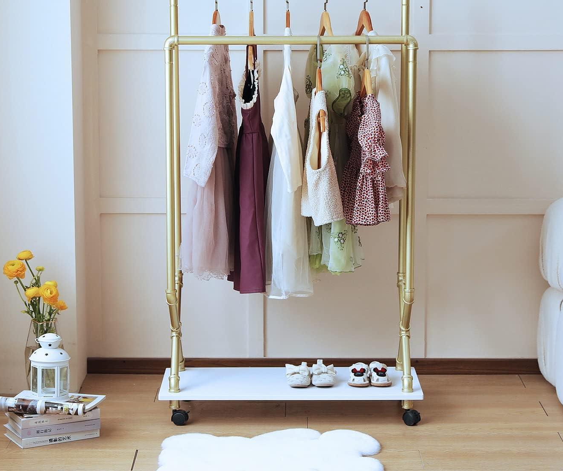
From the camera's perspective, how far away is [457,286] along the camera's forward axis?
2.75 m

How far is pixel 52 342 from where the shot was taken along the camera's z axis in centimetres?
225

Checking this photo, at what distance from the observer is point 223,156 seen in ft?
7.53

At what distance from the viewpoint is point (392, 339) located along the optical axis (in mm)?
2768

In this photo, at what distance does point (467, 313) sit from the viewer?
277cm

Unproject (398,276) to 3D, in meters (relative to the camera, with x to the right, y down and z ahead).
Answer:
(0.43, 0.15, 2.46)

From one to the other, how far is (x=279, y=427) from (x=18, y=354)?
3.44ft

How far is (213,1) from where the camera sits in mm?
2609

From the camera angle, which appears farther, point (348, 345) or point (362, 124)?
point (348, 345)

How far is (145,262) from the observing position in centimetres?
275

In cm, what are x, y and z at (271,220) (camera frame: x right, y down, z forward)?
(-3, -5, 225)

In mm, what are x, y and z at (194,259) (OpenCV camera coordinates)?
(-288, 80, 2231)

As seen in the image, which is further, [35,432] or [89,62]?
[89,62]

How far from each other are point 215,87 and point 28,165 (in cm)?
81

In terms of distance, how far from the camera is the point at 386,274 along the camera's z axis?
2.74 meters

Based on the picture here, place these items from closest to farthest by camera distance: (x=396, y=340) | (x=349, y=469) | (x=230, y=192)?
(x=349, y=469) → (x=230, y=192) → (x=396, y=340)

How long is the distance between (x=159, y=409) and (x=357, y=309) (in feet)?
2.88

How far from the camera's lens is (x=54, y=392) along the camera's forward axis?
7.34ft

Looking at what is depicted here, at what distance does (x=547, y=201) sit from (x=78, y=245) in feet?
6.12

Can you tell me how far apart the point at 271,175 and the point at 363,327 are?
0.84 m

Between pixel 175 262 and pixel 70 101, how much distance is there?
75cm

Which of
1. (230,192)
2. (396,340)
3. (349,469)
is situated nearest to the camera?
(349,469)

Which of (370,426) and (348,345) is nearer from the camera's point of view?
(370,426)
